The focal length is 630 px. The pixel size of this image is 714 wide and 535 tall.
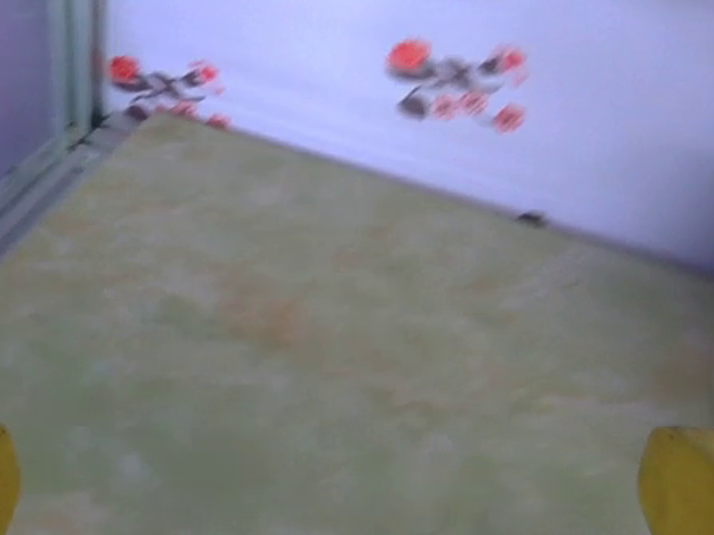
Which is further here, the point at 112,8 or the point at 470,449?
the point at 112,8

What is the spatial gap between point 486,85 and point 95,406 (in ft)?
1.18

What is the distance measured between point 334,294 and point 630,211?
27.7 centimetres

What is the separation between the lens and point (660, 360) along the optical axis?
0.45 m

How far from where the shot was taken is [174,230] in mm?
423

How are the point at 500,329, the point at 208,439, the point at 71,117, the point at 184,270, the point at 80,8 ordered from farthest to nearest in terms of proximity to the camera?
the point at 71,117 > the point at 80,8 > the point at 500,329 > the point at 184,270 > the point at 208,439

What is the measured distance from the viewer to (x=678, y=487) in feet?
0.29

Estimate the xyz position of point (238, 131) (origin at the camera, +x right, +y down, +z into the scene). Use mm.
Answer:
(-104, -119, 539)

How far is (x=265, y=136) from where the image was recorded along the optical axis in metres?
0.54

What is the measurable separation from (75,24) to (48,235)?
0.20m

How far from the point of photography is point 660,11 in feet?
1.43

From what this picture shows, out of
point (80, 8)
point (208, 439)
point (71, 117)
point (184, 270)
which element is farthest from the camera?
point (71, 117)

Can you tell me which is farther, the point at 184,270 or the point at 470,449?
the point at 184,270

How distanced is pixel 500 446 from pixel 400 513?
0.252 ft

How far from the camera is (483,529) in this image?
320 mm

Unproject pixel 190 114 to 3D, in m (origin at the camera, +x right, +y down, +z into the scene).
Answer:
(-0.147, -0.136, 0.539)

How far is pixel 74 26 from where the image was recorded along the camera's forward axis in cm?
48.1

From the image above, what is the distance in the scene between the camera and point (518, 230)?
52.7 cm

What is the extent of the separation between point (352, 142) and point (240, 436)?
292mm

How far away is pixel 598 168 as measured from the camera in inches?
20.28

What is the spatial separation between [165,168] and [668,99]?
0.38 m

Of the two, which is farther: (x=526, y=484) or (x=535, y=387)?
(x=535, y=387)

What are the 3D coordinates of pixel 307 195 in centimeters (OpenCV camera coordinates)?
(-3.9, -5.7, 49.2)
